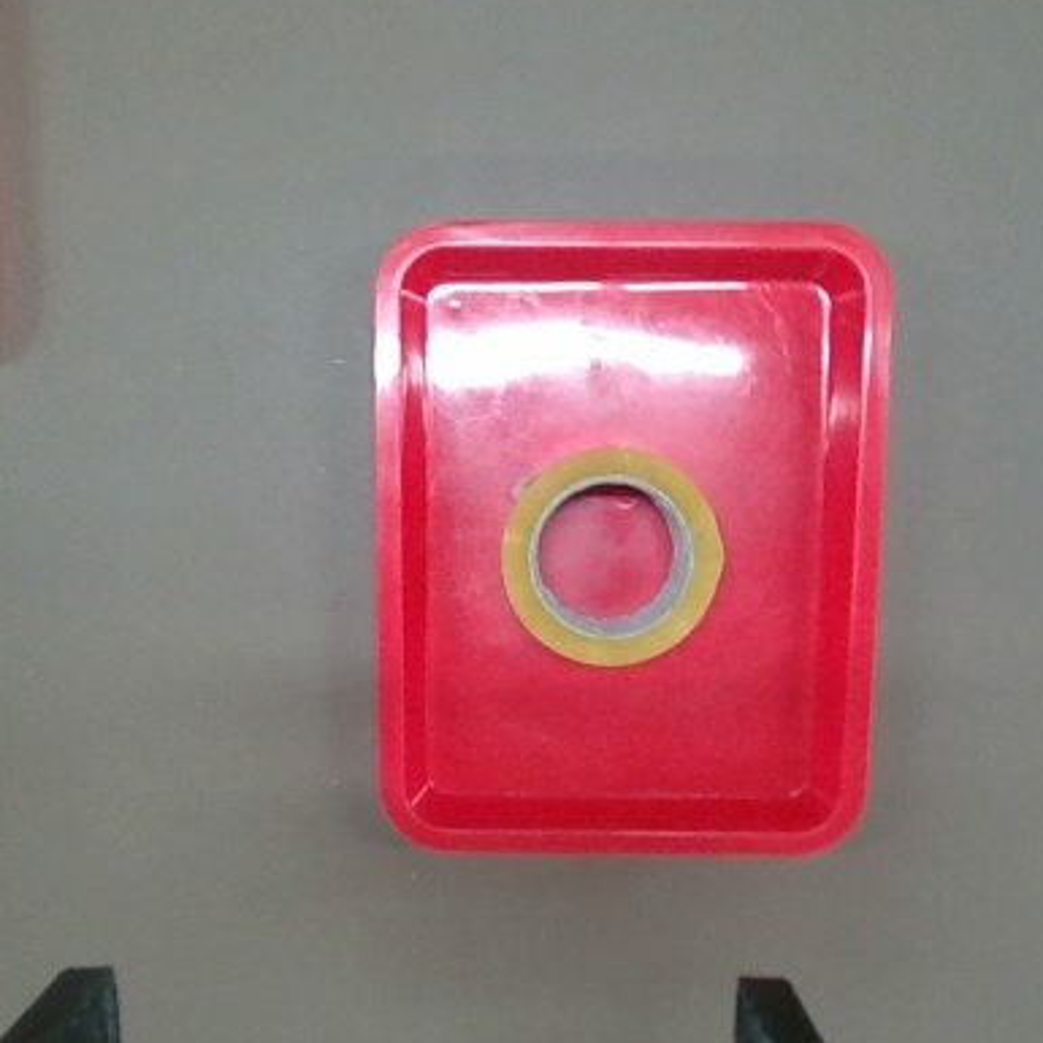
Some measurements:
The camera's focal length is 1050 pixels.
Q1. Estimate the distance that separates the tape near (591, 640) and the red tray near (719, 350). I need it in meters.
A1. 0.173 m

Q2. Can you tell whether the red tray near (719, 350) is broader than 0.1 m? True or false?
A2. true

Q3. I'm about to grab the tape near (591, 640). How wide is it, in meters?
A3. 0.112 m

